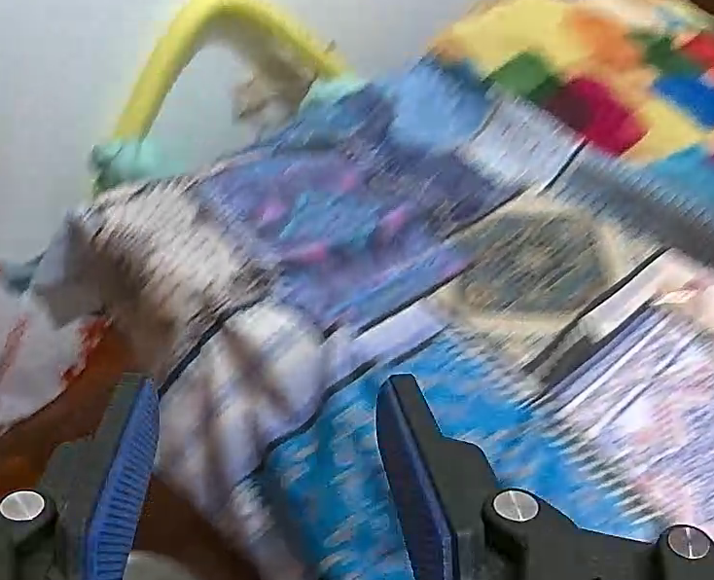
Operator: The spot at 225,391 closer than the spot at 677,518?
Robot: No.
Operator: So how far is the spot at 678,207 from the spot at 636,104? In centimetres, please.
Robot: 21.2
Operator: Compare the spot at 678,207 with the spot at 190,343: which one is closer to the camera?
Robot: spot at 190,343
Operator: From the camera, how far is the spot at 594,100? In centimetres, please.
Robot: 77.9
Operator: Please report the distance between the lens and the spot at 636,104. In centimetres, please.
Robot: 76.7
